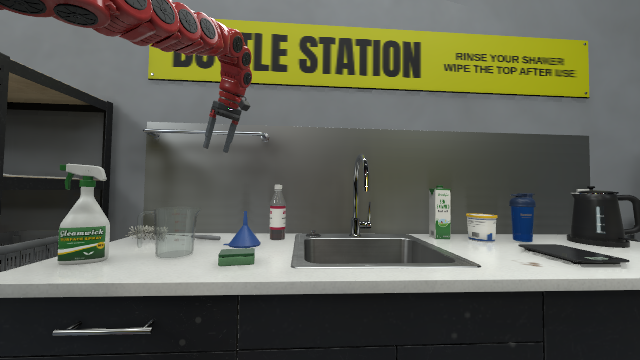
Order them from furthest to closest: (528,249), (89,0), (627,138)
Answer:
(627,138), (528,249), (89,0)

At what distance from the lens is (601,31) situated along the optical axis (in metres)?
1.347

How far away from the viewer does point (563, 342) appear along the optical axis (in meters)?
0.663

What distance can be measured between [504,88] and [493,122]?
0.183 m

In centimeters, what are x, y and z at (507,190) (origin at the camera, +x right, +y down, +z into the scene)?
(94.3, 5.3, 127.9)

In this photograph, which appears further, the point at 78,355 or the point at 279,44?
the point at 279,44

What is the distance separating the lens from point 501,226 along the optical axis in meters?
1.270

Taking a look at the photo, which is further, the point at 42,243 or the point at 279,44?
the point at 279,44

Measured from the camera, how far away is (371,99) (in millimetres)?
1249

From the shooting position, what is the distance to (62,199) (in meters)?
1.137

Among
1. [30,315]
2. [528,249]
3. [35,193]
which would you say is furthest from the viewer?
[35,193]

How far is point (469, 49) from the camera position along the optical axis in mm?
1286

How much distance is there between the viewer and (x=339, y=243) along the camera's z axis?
1.091m

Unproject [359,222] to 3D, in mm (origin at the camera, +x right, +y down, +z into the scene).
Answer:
(177, 190, 1137)

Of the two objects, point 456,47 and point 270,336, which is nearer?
point 270,336

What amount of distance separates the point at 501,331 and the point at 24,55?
209.4 cm

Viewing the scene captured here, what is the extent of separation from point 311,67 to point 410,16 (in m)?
0.571

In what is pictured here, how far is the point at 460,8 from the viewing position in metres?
1.297

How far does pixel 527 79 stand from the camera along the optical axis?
4.270 ft

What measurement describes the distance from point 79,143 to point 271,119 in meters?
0.868

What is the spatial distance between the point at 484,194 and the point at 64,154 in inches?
78.12

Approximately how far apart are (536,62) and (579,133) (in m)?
0.431

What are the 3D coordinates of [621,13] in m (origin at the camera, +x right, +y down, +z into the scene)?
(1.611, -0.890, 1.358)
